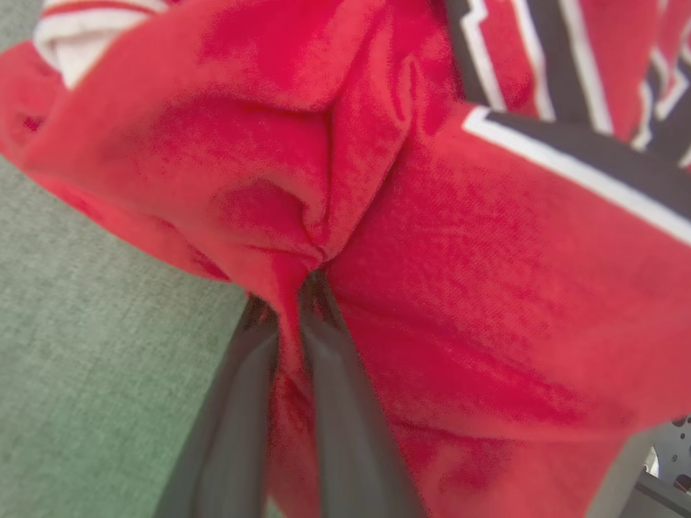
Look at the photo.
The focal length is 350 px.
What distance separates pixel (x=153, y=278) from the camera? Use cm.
8.3 cm
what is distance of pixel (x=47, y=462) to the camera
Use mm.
78 mm
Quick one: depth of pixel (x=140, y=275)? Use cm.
8.2 cm
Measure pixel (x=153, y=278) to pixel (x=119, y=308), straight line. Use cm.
1.1 cm
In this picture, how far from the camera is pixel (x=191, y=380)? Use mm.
85 mm
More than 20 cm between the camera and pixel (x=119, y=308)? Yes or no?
no
